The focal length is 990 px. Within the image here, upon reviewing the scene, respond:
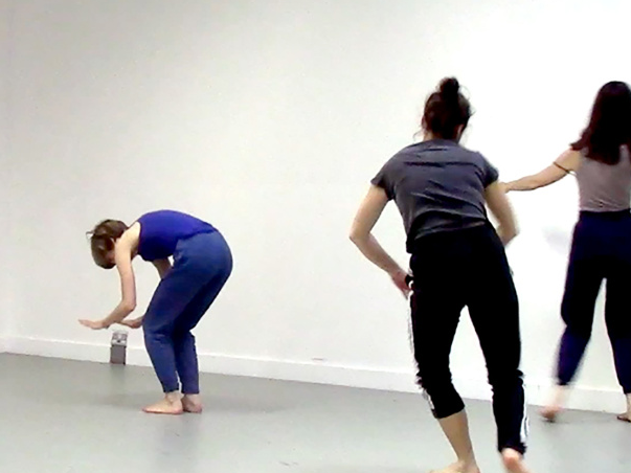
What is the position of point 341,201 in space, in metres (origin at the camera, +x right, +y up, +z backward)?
(0.13, 0.18, -5.04)

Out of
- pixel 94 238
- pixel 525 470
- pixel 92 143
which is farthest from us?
pixel 92 143

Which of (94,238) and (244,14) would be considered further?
(244,14)

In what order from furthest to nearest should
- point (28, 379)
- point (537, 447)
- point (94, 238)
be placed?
point (28, 379)
point (94, 238)
point (537, 447)

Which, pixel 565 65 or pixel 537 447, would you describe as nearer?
pixel 537 447

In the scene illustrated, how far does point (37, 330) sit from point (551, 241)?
3.32 meters

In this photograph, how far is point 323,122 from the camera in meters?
5.10

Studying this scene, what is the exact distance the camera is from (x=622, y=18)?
4.27 m

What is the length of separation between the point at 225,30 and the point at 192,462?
119 inches

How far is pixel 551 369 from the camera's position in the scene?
4.39m

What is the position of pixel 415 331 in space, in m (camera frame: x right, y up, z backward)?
(0.27, -0.26, -2.69)

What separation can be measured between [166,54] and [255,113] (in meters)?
0.73

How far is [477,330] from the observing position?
2620 mm

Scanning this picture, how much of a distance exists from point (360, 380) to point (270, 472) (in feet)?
6.69

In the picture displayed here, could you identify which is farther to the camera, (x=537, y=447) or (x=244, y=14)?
(x=244, y=14)

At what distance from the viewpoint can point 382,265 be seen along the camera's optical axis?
2.79 meters

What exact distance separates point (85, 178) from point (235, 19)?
138 cm

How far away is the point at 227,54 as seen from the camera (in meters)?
5.44

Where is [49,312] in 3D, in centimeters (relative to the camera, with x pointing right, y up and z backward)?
(-162, -46, -611)

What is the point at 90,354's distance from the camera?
5.86 m

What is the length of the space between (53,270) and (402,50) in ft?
8.59

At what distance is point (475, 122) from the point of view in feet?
15.2

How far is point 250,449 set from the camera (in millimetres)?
3277
